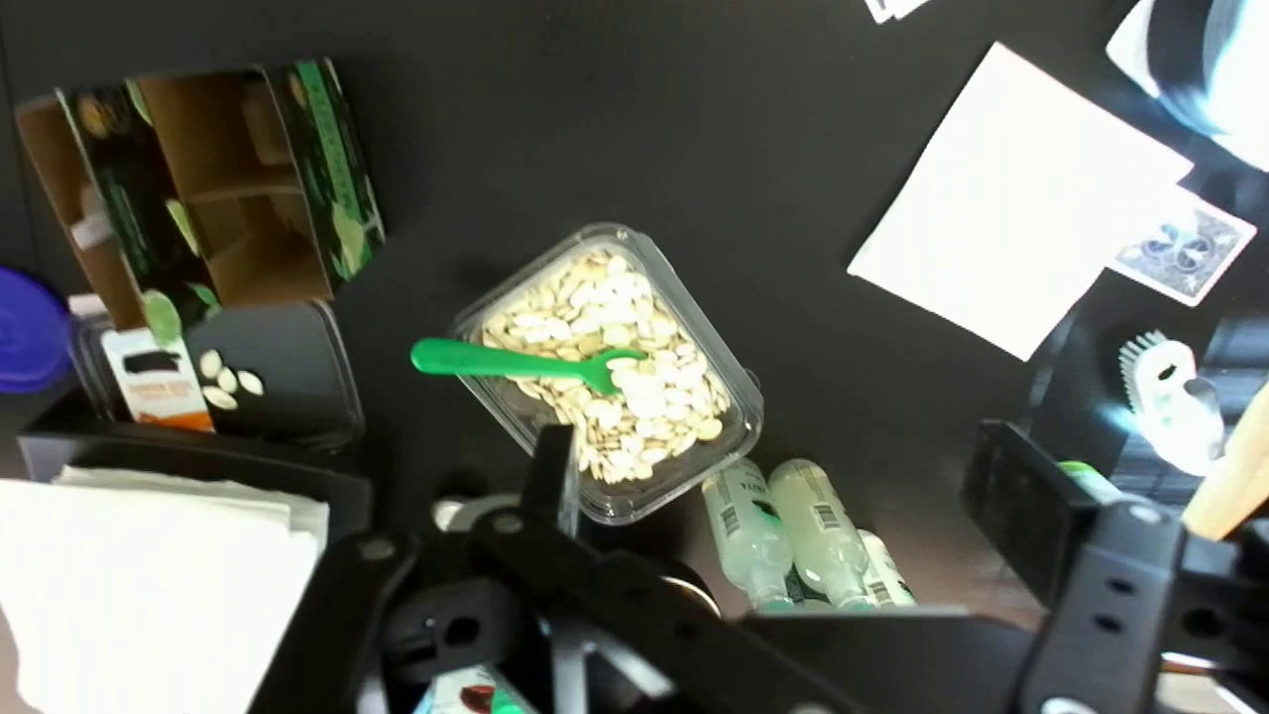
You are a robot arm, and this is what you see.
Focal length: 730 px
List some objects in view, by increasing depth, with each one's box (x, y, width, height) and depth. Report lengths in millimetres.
1. cardboard box: [17, 60, 367, 281], 339 mm
2. green plastic spoon: [410, 338, 236, 58], 418 mm
3. clear plastic bottle: [702, 459, 91, 153], 464 mm
4. white paper napkin: [0, 472, 324, 242], 465 mm
5. clear plastic bottle: [769, 459, 103, 151], 467 mm
6. purple round lid: [0, 268, 70, 125], 480 mm
7. clear plastic bottle: [859, 530, 58, 77], 481 mm
8. white paper napkin: [848, 44, 344, 316], 486 mm
9. clear plastic container: [453, 223, 310, 303], 495 mm
10. playing card: [1107, 187, 149, 119], 510 mm
11. black plastic tray: [71, 301, 293, 150], 512 mm
12. white brush: [1119, 330, 105, 146], 530 mm

